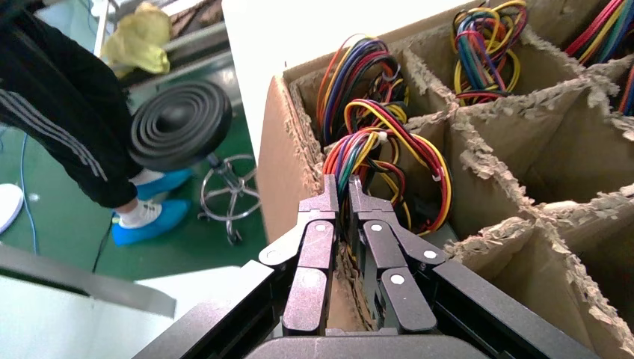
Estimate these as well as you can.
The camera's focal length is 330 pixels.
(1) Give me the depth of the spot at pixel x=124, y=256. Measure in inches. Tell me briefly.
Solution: In camera coordinates, the spot at pixel x=124, y=256 has a depth of 56.1 in.
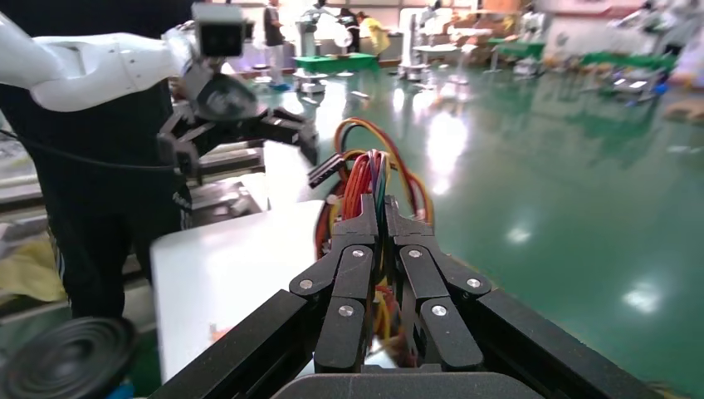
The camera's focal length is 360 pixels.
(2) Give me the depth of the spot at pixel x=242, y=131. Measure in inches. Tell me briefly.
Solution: In camera coordinates, the spot at pixel x=242, y=131 has a depth of 14.9 in.
